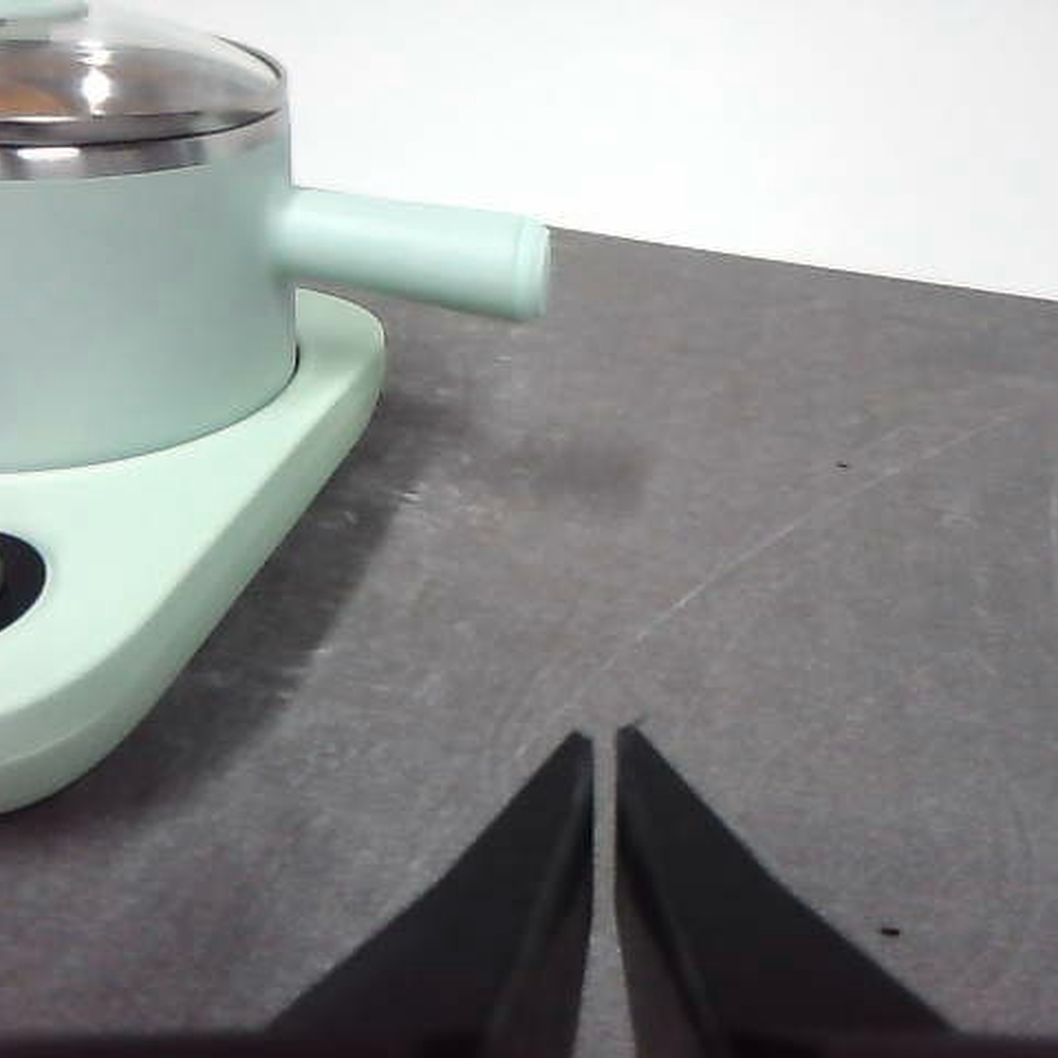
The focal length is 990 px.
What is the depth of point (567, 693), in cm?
30.6
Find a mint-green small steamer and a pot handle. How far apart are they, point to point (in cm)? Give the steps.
Mint-green small steamer: pixel (104, 362), depth ≈ 26.8 cm
Pot handle: pixel (457, 258), depth ≈ 29.2 cm
Offset in the image plane ≈ 9.7 cm
Depth offset = 29.2 − 26.8 = 2.4 cm
Straight-line distance = √(offset in the image plane² + depth offset²) = √(9.7² + 2.4²) = 10.0 cm
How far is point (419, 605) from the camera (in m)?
0.333
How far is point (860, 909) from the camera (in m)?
0.252
